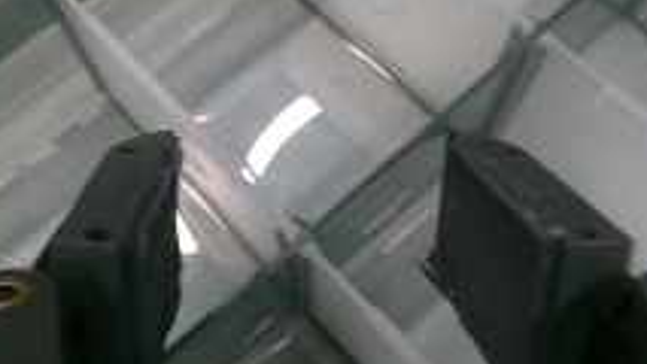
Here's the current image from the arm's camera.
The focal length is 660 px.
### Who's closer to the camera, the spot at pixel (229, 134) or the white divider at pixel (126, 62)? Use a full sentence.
In this photo, of the spot at pixel (229, 134) and the white divider at pixel (126, 62), the one closer to the camera is the white divider at pixel (126, 62).

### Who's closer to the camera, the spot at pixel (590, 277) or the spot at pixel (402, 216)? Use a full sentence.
In this photo, of the spot at pixel (590, 277) and the spot at pixel (402, 216), the one closer to the camera is the spot at pixel (590, 277).

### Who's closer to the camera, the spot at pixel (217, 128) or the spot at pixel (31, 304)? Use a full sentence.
In this photo, of the spot at pixel (217, 128) and the spot at pixel (31, 304), the one closer to the camera is the spot at pixel (31, 304).

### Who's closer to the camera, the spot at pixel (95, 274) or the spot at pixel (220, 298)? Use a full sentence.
In this photo, of the spot at pixel (95, 274) and the spot at pixel (220, 298), the one closer to the camera is the spot at pixel (95, 274).

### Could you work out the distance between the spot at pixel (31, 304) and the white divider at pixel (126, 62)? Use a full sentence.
In the real scene, the spot at pixel (31, 304) and the white divider at pixel (126, 62) are separated by 2.2 in, point to point.

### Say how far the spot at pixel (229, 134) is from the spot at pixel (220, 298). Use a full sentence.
The spot at pixel (229, 134) and the spot at pixel (220, 298) are 1.4 in apart.

